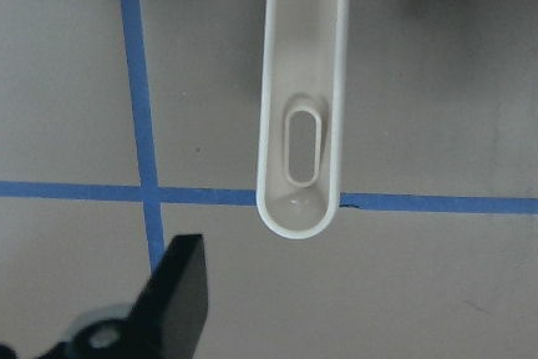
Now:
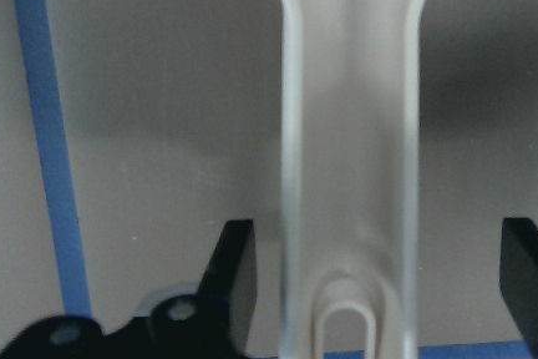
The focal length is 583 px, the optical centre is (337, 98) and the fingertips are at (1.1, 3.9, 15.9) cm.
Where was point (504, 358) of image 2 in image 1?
[449, 209]
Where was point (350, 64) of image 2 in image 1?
out of view
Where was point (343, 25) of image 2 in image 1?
out of view
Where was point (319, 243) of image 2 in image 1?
[289, 74]
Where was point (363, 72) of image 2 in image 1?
out of view
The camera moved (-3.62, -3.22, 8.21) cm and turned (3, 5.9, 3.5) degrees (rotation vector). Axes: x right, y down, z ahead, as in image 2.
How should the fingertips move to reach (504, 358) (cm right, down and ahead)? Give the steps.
In image 1: (449, 209)
Lens distortion: small
Corrected for the turn = (449, 209) rotated by (-3, -5.9, -3.5) degrees = (396, 234)
Disparity in y = 234 − 358 = -124 px
Pixels from centre = 234 − 98 = 136 px
Depth = (focal length × move down − pixels from centre × move ahead) / disparity = (583 × (-3.22) − 136 × 8.21) / (-124) = (-1877.26 − 1116.56) / (-124) = -2993.82 / (-124) = 24.1 cm
Right of the camera = (x − centre x) × depth / focal length = (504 − 337) × 24.1 / 583 = 6.9 cm
Down from the camera = (y − centre y) × depth / focal length = (358 − 98) × 24.1 / 583 = 10.7 cm
From the fingertips = (right, down, depth) − fingertips = (6.9, 10.7, 24.1) − (1.1, 3.9, 15.9) = (5.8, 6.8, 8.2) cm
Between the fingers? no
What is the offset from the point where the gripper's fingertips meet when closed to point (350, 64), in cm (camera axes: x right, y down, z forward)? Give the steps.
In image 1: out of view, so can't triangulate
Depth by eye ≈ 14.3 cm
Right of the camera = (x − centre x) × depth / focal length = (350 − 337) × 14.3 / 583 = 0.3 cm
Down from the camera = (y − centre y) × depth / focal length = (64 − 98) × 14.3 / 583 = -0.8 cm
From the fingertips = (right, down, depth) − fingertips = (0.3, -0.8, 14.3) − (1.1, 3.9, 15.9) = (-0.8, -4.7, -1.6) cm
Between the fingers? no
